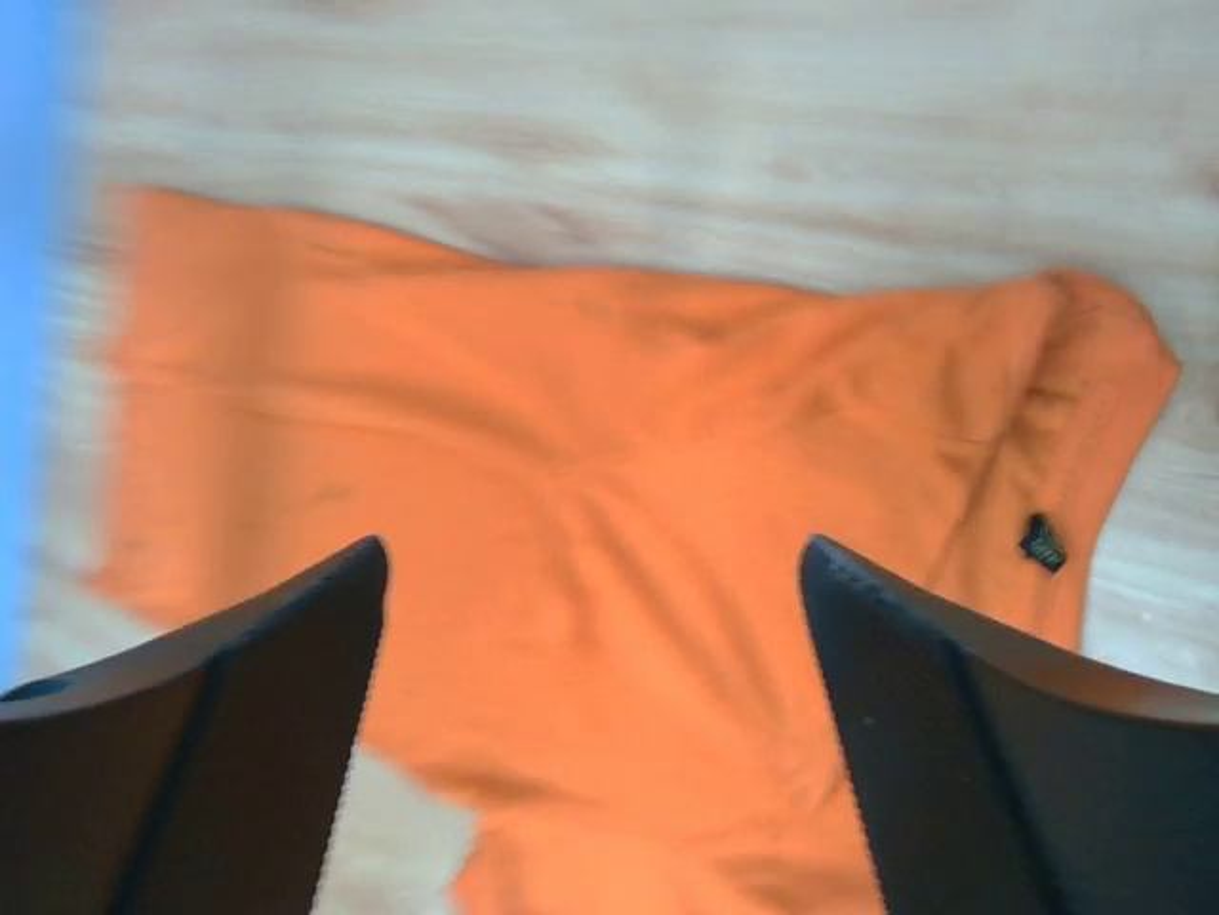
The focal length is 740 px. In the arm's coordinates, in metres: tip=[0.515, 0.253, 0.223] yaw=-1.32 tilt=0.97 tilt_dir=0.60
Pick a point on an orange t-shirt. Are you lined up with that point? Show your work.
Orange t-shirt: at (629, 496)
Where the gripper would land, going straight down: (800, 510)
Error right in the image ≈ -0.081 m
Error up in the image ≈ 0.005 m
Image right, in the arm's axes = (cos(yaw), sin(yaw)) = (cos(-1.32), sin(-1.32)) = (0.248, -0.969)
Image up, in the arm's axes = (-sin(yaw), cos(yaw)) = (0.969, 0.248)
Move = error right × image right + error up × image up = -0.081 × (0.248, -0.969) + 0.005 × (0.969, 0.248) = (-0.015, 0.080) m
Goal = tip + move = (0.515, 0.253) + (-0.015, 0.080) = (0.500, 0.333) m
Length of the move = √((-0.015)² + 0.080²) = 0.081 m
Lined up (within 0.02 m)? 0.081 ≥ 0.02, so no
